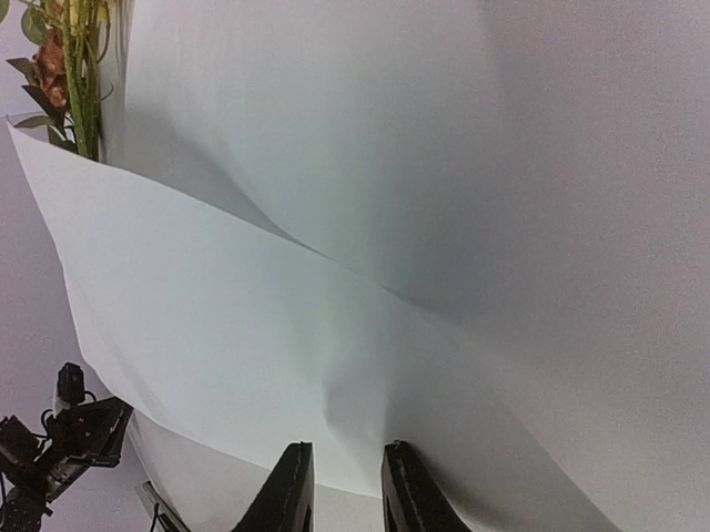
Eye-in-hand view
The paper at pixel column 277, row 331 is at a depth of 4.5 in.
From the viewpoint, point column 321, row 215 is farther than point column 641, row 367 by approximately 1.7 in.
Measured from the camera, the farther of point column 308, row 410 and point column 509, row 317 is point column 308, row 410.
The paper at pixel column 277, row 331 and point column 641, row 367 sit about 3.8 in from each other.
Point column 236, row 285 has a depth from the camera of 4.9 in.
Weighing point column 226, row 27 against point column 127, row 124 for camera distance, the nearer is point column 226, row 27.
